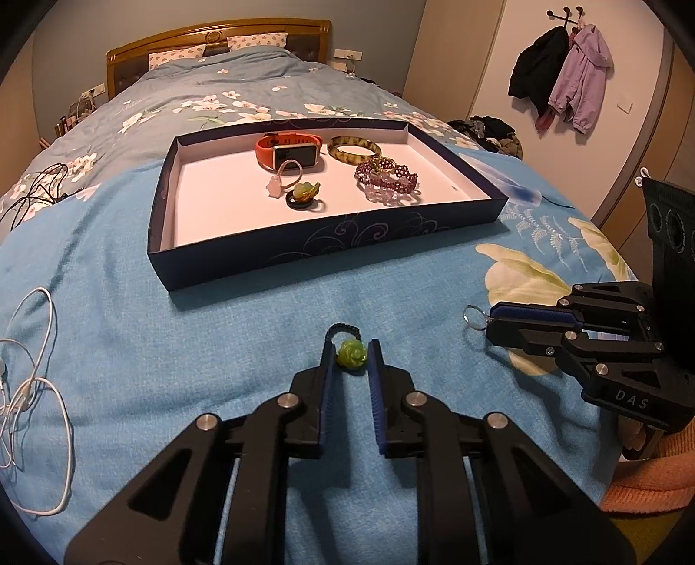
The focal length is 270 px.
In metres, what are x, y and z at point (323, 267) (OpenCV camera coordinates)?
(-0.017, -0.008, 0.167)

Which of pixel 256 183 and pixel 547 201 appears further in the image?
pixel 547 201

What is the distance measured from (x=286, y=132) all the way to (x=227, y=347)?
23.7 centimetres

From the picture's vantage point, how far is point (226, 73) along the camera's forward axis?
1055 millimetres

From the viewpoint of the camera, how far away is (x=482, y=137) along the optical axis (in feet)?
4.370

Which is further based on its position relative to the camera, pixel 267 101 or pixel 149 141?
pixel 267 101

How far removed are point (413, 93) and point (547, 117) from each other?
1.420 metres

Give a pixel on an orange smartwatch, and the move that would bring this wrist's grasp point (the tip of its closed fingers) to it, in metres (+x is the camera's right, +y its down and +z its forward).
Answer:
(291,149), offset (-0.053, -0.154, 0.089)

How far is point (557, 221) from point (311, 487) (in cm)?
42.6

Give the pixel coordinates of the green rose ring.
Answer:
(352,356)

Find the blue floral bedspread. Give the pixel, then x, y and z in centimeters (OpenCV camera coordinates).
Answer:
(217, 269), at (-7.7, -0.7, 14.2)

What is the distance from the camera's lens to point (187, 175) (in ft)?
0.694

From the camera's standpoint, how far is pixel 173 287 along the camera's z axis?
13.4 centimetres

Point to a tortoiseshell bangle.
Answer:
(354, 147)

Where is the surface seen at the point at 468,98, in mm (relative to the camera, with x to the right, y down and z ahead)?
(906, -1390, 1544)

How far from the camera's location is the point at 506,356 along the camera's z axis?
5.73 inches

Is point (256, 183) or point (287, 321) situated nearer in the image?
point (287, 321)

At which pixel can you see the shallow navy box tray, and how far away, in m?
(304, 243), 0.157 m

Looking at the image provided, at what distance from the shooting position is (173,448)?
5.1 centimetres

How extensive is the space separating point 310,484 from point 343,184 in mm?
226

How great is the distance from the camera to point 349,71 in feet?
6.040

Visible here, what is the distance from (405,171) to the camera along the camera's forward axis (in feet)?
0.780
